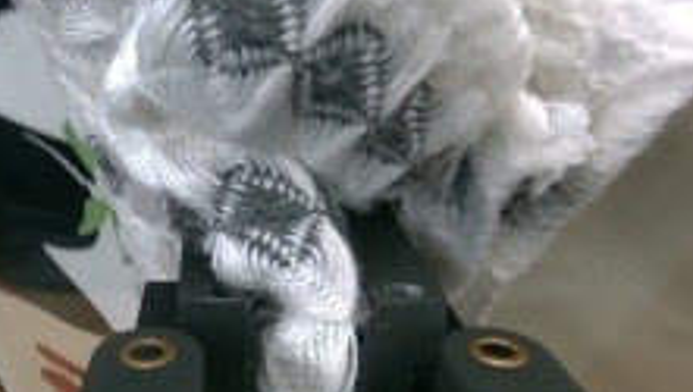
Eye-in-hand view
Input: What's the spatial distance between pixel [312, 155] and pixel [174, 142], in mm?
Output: 16 millimeters
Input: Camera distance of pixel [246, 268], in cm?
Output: 7.8 centimeters
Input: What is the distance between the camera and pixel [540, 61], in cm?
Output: 8.2 centimeters
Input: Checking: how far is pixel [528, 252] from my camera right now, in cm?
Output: 9.3 centimeters
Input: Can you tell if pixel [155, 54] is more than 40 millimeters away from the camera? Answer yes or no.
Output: yes
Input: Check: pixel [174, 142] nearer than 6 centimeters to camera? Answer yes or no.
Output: no
